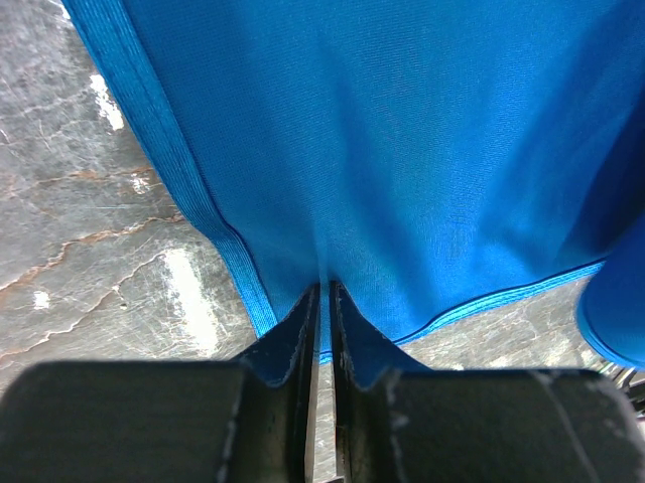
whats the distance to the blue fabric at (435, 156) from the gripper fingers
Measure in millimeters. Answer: 63 millimeters
